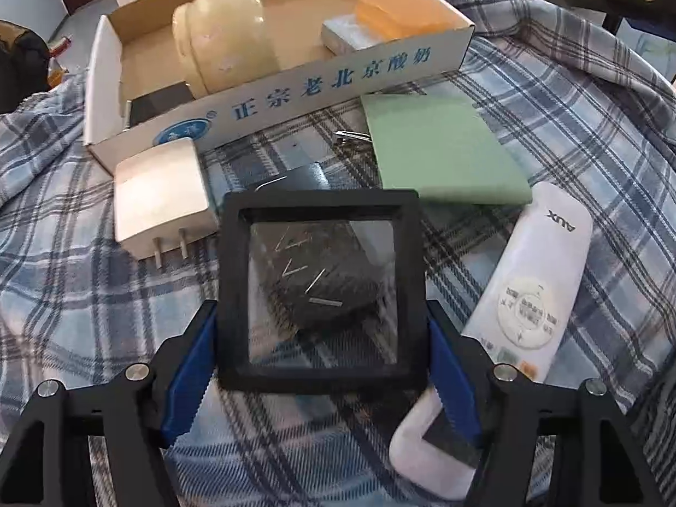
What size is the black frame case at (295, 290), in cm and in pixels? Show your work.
Real span ≈ 6.5 cm
Opposite edges: (219, 290), (424, 292)
Span in the image = √((424 - 219)² + (292 - 290)²) = 205 px
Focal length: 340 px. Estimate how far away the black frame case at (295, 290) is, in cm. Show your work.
Distance = focal length · real span / span in the image = 340 · 6.5 / 205 = 10.8 cm
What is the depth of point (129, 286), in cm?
13.6
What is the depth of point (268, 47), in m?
0.14
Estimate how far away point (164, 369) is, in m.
0.07
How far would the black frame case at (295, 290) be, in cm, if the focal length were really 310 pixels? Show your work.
Distance = focal length · real span / span in the image = 310 · 6.5 / 205 = 9.8 cm
